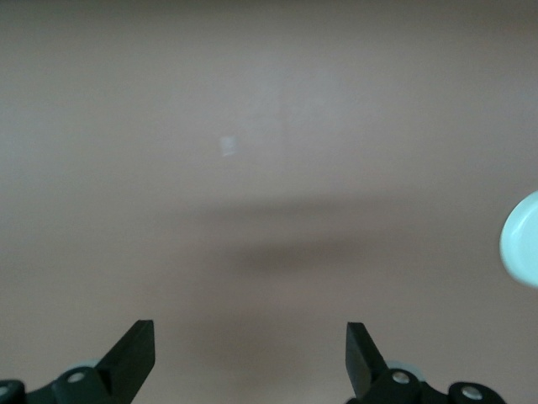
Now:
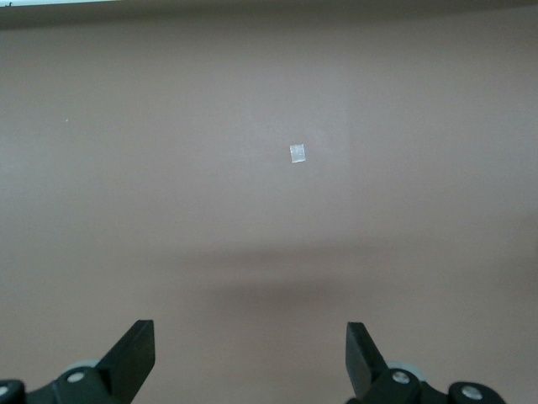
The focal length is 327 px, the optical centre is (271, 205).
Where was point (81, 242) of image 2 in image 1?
[9, 240]
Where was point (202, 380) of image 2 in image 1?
hidden
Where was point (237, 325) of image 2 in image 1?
[172, 320]
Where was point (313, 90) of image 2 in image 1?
[241, 78]
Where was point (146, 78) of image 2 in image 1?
[61, 65]
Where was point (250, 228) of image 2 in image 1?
[181, 225]
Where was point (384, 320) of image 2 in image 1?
[318, 315]
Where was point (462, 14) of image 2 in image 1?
out of view
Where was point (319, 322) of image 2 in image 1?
[254, 317]
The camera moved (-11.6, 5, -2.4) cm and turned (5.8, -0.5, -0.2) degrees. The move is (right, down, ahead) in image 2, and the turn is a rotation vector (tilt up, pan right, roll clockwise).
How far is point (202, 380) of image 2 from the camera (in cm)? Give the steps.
Same point in image 1: hidden, so can't triangulate
Depth ≈ 61.0 cm
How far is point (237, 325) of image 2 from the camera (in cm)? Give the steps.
Same point in image 1: (172, 320)
Lens distortion: small
Without the rotation = (172, 320) rotated by (-5.8, 0.5, 0.2) degrees = (171, 358)
Parallax in x = 171 - 237 = -66 px
Pixels from centre = 171 - 271 = -100 px
Depth = (focal length · move right - pixels from centre · move ahead) / parallax = (327 · (-11.6) - (-100) · (-2.4)) / (-66) = (-3793.2 - 240) / (-66) = -4033.2 / (-66) = 61.1 cm
